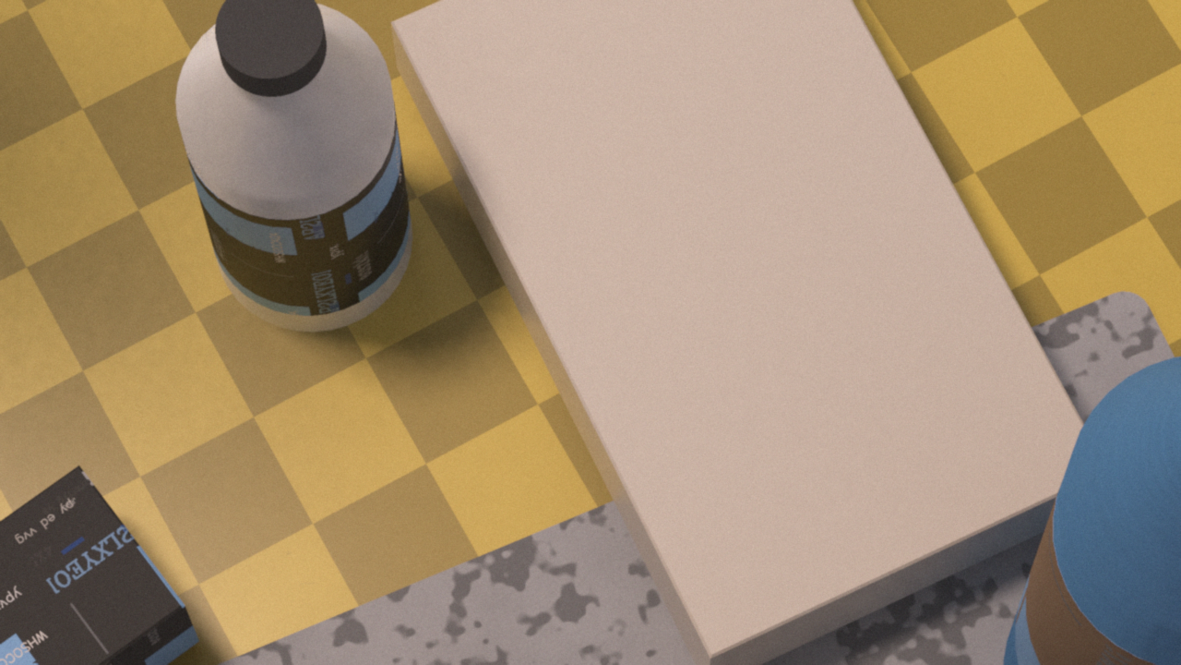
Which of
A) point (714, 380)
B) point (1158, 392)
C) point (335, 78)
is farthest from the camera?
point (714, 380)

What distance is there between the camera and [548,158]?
1.211m

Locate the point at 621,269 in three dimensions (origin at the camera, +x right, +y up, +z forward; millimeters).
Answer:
(9, 19, 1199)

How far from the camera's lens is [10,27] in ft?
4.170

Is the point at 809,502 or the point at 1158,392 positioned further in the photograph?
the point at 809,502

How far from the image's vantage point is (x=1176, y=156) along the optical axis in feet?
4.109

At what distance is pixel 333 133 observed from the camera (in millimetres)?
1119

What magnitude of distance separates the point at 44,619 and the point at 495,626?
0.452ft

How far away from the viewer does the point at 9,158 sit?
4.121ft

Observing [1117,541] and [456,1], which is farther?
[456,1]

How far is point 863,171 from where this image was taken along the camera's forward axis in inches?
47.59

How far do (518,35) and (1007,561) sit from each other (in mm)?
221

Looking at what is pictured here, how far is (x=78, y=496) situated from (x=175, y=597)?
43 mm

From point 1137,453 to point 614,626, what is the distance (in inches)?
10.05

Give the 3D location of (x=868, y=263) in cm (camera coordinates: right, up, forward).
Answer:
(8.4, 2.1, 119.9)

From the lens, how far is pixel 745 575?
3.827ft

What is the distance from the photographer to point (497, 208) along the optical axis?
120.6 centimetres
